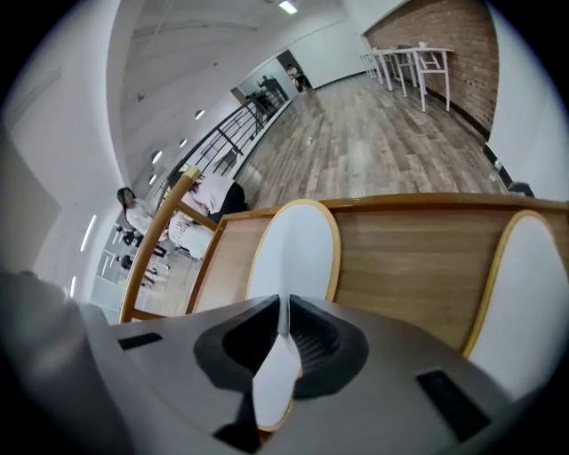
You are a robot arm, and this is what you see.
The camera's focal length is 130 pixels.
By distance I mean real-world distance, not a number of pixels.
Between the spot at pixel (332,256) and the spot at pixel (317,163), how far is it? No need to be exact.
1.5 meters
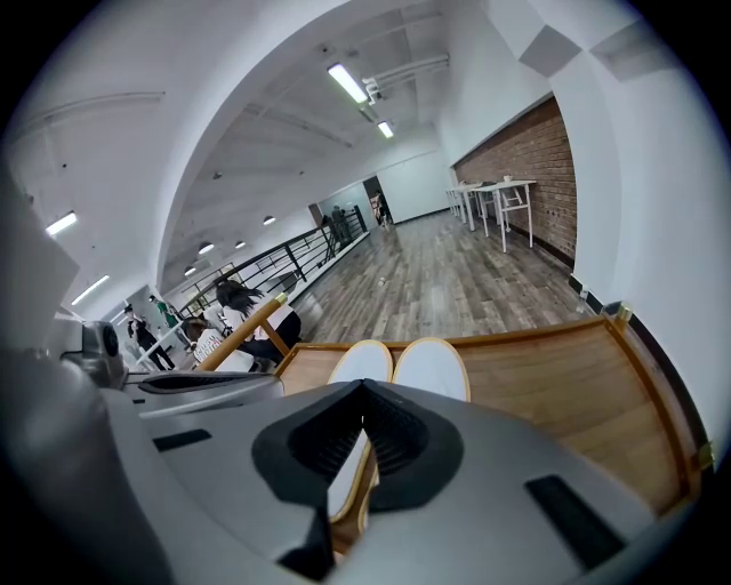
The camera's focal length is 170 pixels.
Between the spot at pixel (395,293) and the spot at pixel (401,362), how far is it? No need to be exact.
1.6 meters
